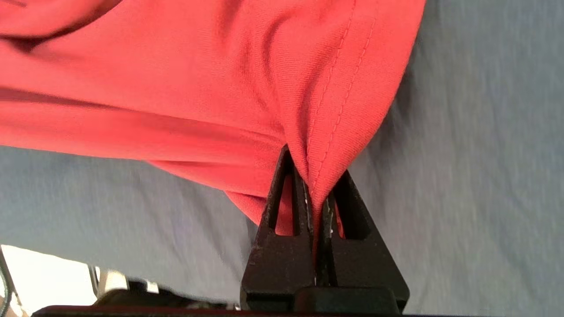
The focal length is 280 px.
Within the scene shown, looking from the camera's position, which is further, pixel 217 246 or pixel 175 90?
pixel 217 246

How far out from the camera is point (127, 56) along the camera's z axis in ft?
0.416

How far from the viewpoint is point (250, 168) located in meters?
0.131

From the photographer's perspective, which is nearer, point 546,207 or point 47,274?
point 546,207

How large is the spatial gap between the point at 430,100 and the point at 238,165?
8.9 cm

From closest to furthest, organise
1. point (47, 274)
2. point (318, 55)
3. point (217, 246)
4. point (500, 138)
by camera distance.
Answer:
point (318, 55), point (500, 138), point (217, 246), point (47, 274)

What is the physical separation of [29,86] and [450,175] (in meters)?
0.204

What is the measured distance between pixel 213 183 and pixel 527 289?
0.535ft

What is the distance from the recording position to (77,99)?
0.456 feet

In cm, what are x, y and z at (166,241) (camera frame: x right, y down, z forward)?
(-7.6, 5.4, 18.6)

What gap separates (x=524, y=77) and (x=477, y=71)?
19mm

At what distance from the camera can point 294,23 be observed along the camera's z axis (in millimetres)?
105

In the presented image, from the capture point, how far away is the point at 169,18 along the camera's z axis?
11.7 cm

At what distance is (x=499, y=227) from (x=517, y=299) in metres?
0.045

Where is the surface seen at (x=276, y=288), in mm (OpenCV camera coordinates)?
(-2, 33, 72)

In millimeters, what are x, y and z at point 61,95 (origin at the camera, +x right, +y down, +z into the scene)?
(-108, -31, 139)

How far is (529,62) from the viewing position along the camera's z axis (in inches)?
4.50

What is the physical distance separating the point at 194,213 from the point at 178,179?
22 mm

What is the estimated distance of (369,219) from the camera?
8.6 centimetres

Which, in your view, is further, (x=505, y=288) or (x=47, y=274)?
(x=47, y=274)

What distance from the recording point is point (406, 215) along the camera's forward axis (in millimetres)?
134

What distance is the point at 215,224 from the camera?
169 millimetres

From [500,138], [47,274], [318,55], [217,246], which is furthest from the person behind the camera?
[47,274]
